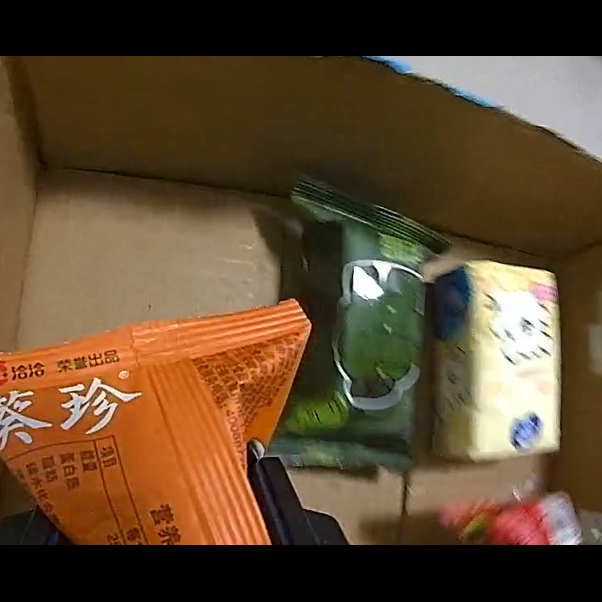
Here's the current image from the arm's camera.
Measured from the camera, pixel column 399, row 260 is 218 mm away.
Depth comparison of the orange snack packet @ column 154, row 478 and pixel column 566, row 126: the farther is pixel column 566, row 126.
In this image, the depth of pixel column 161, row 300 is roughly 222 mm.
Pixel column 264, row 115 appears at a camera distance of 185 mm.
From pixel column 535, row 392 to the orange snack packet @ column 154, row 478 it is 214 mm.
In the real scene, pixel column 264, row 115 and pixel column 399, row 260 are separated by 83 mm, point to point.
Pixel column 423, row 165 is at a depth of 219 mm.
